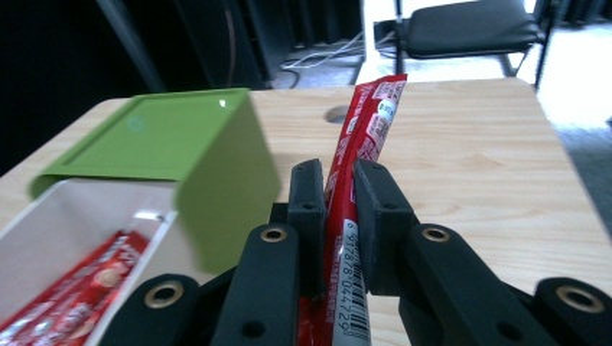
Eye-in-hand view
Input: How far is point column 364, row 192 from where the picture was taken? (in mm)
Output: 87 mm.
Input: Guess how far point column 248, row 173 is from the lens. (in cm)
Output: 28.7 cm.
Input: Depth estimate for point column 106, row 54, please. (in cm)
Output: 141.9 cm.
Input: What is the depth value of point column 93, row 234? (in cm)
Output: 28.1 cm.
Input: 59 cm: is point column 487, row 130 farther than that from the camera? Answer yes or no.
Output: No.
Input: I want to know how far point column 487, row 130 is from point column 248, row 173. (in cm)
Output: 28.3 cm.
